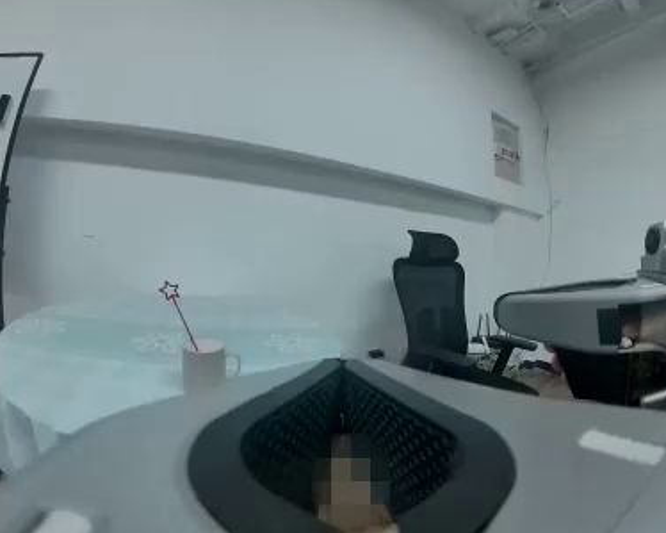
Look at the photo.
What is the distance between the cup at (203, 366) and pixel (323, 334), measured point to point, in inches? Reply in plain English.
Measured point to point, the cup at (203, 366) and pixel (323, 334) are 19.2in apart.
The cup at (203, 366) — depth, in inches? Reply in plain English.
The cup at (203, 366) has a depth from the camera of 19.0in.
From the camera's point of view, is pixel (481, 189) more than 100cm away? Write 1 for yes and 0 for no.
1
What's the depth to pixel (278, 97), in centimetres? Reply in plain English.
The camera sees pixel (278, 97) at a depth of 113.2cm.
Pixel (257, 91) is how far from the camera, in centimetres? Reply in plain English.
The depth of pixel (257, 91) is 109.1cm.
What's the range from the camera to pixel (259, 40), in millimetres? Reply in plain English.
The camera is separated from pixel (259, 40) by 1053mm.
